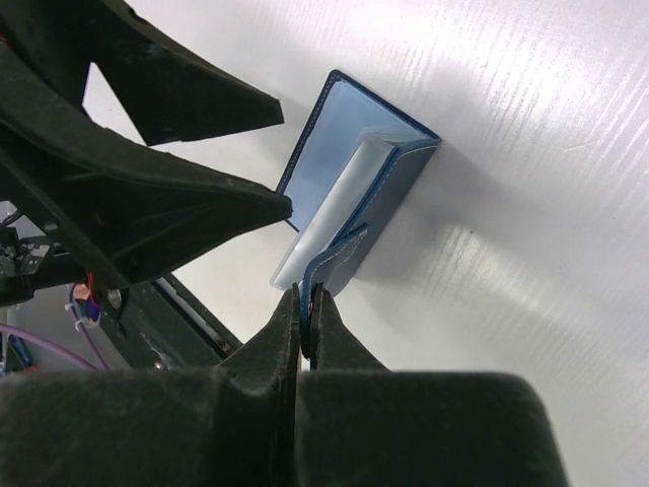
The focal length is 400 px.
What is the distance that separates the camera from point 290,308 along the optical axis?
12.1 cm

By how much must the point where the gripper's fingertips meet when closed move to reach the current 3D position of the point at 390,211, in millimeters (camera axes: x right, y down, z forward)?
(42, -39, 74)

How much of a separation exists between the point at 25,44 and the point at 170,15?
0.762ft

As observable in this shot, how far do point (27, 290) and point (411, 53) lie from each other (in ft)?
1.489

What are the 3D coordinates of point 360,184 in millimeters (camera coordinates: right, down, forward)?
(14, -26, 167)

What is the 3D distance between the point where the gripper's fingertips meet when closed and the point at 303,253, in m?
0.039

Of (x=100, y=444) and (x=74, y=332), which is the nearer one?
(x=100, y=444)

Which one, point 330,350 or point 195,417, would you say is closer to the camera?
point 195,417

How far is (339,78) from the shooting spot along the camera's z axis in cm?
23.9

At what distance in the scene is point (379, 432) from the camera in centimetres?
3.1

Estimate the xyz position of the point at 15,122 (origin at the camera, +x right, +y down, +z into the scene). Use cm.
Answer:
(-8.0, -3.2, 10.1)

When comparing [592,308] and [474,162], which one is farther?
[474,162]

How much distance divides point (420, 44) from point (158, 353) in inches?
15.31

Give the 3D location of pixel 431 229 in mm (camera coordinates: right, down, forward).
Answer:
(58, -9, 220)

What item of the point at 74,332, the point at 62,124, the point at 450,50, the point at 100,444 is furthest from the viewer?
the point at 74,332

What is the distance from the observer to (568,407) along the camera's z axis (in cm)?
19.1

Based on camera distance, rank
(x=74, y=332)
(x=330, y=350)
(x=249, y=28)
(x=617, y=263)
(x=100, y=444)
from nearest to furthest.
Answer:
1. (x=100, y=444)
2. (x=330, y=350)
3. (x=617, y=263)
4. (x=249, y=28)
5. (x=74, y=332)

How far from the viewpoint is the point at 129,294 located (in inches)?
17.60

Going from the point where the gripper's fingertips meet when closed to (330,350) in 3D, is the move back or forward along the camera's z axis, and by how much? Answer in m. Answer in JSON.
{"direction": "back", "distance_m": 0.060}

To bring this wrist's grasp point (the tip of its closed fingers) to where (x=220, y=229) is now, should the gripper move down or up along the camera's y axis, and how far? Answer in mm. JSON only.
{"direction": "up", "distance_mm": 27}

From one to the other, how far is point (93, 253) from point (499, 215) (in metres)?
0.181

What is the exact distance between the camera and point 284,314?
0.382ft

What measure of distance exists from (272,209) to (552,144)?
130 mm

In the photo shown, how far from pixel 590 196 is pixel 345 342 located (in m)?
0.144

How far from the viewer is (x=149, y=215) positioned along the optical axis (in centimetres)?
15.9

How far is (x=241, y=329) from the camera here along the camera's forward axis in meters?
0.336

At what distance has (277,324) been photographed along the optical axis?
10.7cm
